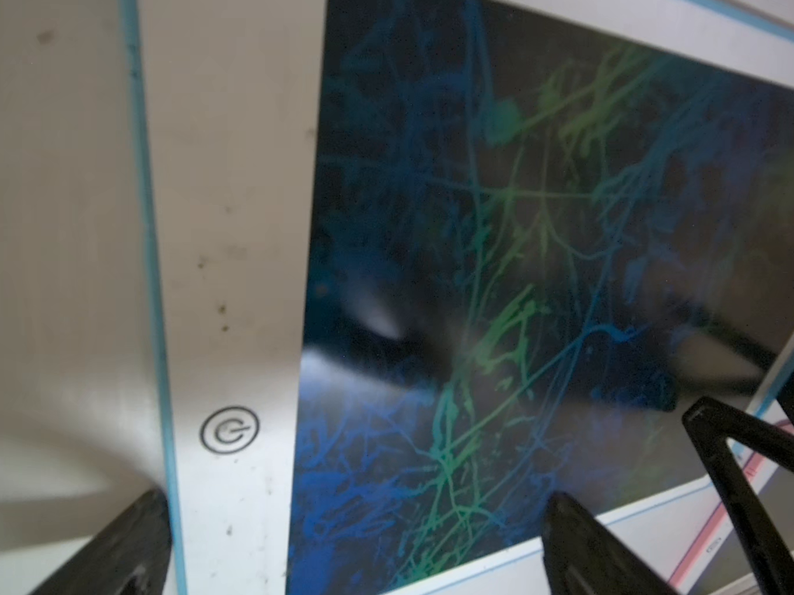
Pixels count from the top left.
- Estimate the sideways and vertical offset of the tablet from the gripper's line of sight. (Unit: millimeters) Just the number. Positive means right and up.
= [41, 64]
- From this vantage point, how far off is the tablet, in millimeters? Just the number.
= 95
